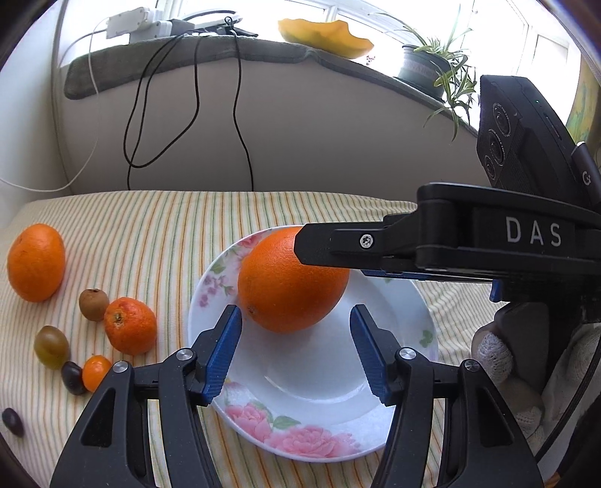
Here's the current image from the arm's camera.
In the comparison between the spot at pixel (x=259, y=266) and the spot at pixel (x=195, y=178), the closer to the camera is the spot at pixel (x=259, y=266).
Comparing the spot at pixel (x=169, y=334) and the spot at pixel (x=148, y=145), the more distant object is the spot at pixel (x=148, y=145).
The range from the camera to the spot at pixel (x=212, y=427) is 0.10 m.
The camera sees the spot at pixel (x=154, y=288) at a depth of 0.16 m.
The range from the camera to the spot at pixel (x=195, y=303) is 0.13 m.
